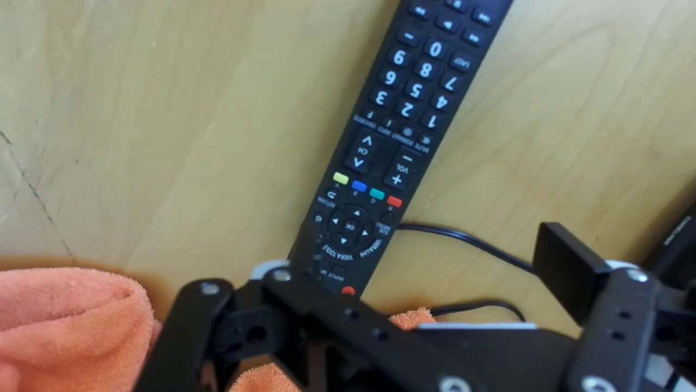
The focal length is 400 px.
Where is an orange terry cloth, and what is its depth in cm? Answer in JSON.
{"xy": [78, 323], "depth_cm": 25.1}
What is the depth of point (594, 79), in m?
0.23
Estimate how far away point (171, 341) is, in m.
0.09
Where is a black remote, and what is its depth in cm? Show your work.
Pixel: (443, 30)
Opposite edges: (353, 111), (434, 152)
Apparent span = sqrt((434 - 353)^2 + (152 - 111)^2) = 91 px
Real span: about 4.8 cm
Distance = focal length * real span / apparent span = 400 * 4.8 / 91 = 21.1 cm
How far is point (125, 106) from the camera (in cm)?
23.1
